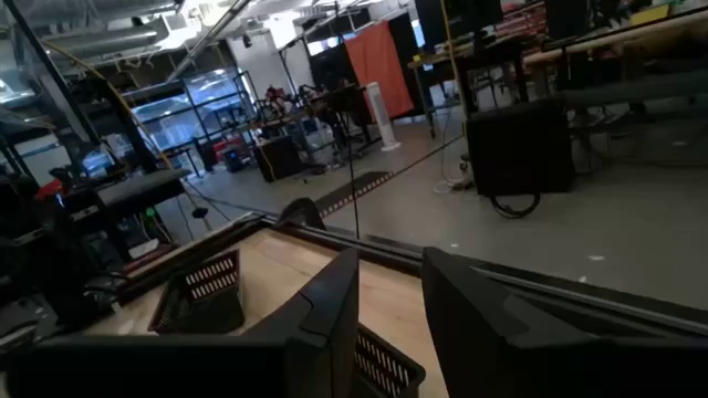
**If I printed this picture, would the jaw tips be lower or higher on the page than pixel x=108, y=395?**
In the picture, the jaw tips appear higher than pixel x=108, y=395.

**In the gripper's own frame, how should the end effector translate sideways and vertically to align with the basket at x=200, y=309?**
To center the basket at x=200, y=309 on the tool axis, the gripper moves 8.0 in to the left and 8.7 in down.

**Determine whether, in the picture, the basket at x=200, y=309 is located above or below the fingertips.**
The basket at x=200, y=309 appears below the fingertips in the picture.

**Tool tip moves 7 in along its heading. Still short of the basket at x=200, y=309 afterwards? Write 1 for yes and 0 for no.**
1

